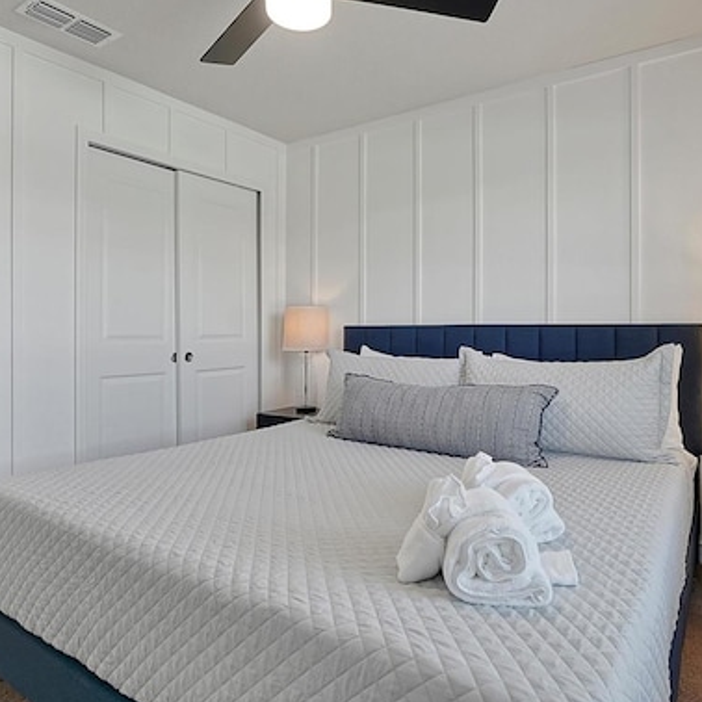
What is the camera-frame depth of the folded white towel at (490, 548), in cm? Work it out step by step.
Opposite edges: (490, 489), (490, 606)
Real size across the view ≈ 21.4 cm
Size in pixels = 606 − 489 = 117 px
Focal length ≈ 550 px
Depth = focal length × real size / size in pixels = 550 × 21.4 / 117 = 100.6 cm
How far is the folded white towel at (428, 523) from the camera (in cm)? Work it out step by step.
Opposite edges: (453, 475), (409, 583)
Real size across the view ≈ 23.1 cm
Size in pixels = √((453 − 409)² + (583 − 475)²) = 117 px
Depth = focal length × real size / size in pixels = 550 × 23.1 / 117 = 108.6 cm
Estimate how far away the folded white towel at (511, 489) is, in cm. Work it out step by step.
Opposite edges: (469, 458), (564, 532)
Real size across the view ≈ 28.1 cm
Size in pixels = √((564 − 469)² + (532 − 458)²) = 120 px
Depth = focal length × real size / size in pixels = 550 × 28.1 / 120 = 128.8 cm
